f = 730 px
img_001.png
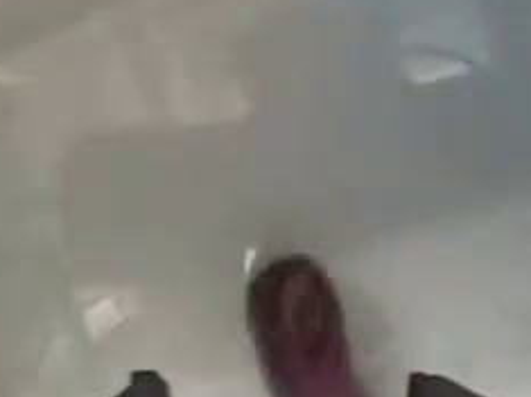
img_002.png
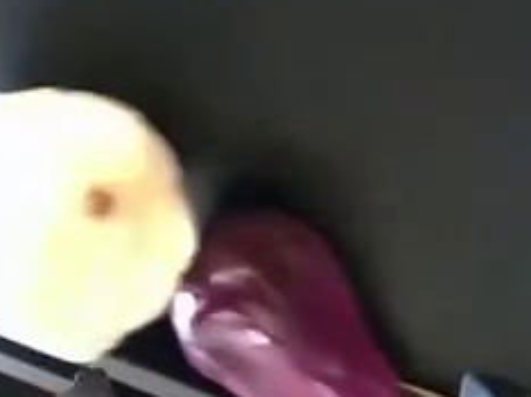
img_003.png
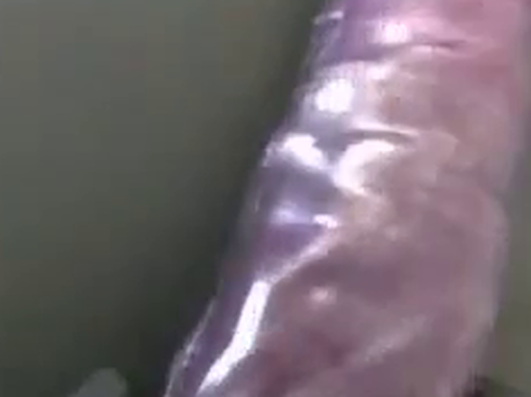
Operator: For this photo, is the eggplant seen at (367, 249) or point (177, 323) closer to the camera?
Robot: The eggplant seen at (367, 249)
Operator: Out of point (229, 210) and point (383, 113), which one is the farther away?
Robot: Point (229, 210)
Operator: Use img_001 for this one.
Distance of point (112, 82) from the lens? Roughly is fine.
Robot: ~16 cm
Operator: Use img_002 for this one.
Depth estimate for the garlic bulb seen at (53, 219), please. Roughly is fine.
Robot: ~10 cm
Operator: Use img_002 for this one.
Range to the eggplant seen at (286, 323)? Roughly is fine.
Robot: ~12 cm
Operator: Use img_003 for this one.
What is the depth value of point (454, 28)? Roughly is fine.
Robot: ~10 cm
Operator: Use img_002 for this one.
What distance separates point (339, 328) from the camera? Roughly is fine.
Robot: ~13 cm
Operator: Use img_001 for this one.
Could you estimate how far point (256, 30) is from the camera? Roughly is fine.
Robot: ~15 cm
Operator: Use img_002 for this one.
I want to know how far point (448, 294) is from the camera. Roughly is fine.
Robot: ~14 cm
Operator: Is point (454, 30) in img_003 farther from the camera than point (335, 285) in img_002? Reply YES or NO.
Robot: NO
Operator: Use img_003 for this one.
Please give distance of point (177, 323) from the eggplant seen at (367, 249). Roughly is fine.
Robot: ~4 cm
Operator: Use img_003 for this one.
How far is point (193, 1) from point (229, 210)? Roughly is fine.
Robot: ~4 cm
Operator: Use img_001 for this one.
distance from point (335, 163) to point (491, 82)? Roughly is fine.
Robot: ~3 cm
